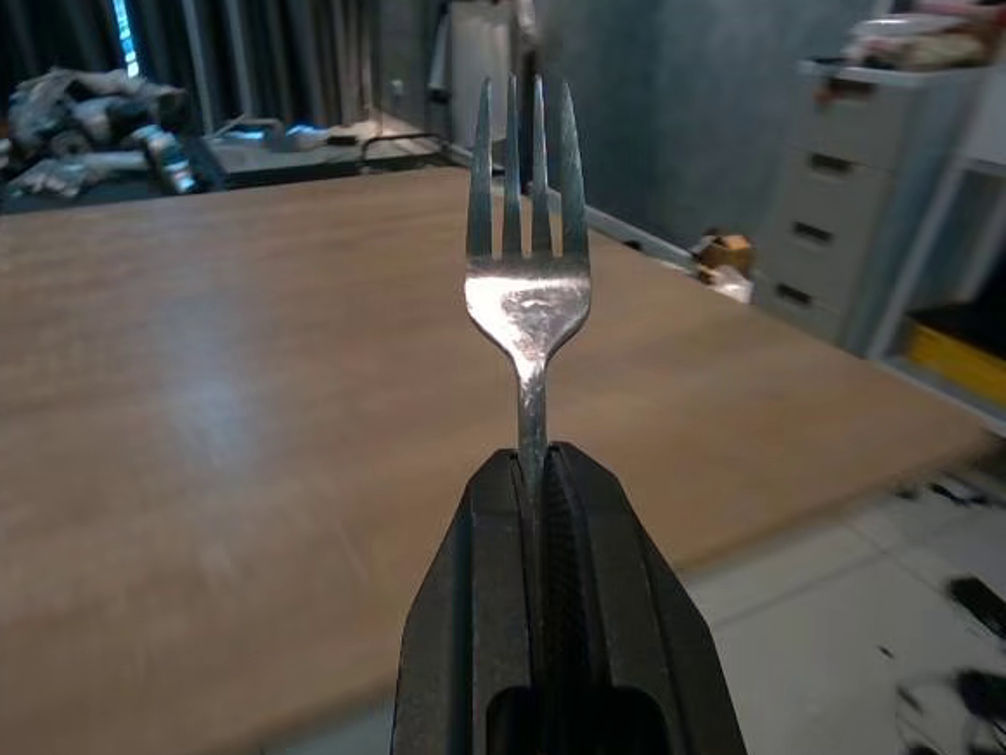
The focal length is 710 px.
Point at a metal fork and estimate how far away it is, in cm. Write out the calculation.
Pixel: (527, 296)
Endpoints: (466, 298), (589, 298)
Size in pixels = 589 - 466 = 123 px
Real size: about 2.2 cm
Depth = focal length * real size / size in pixels = 710 * 2.2 / 123 = 12.7 cm
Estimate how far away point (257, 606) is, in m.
0.26
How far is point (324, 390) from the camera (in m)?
0.39
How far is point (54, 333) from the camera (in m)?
0.46
